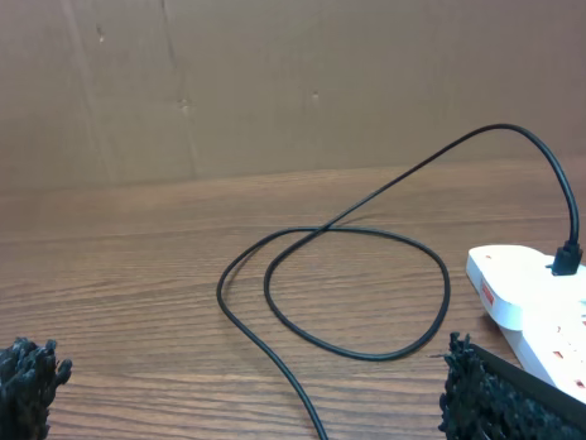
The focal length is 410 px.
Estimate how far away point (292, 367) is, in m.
0.314
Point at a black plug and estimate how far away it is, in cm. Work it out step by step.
Pixel: (570, 253)
Edges: (562, 274), (572, 244)
Span in the image = sqrt((572 - 562)^2 + (274 - 244)^2) = 32 px
Actual span: about 2.2 cm
Distance = focal length * actual span / span in the image = 410 * 2.2 / 32 = 28.2 cm
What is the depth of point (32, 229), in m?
0.574
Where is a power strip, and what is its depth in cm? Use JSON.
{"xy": [574, 352], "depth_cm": 26.4}
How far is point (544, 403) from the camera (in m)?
0.066
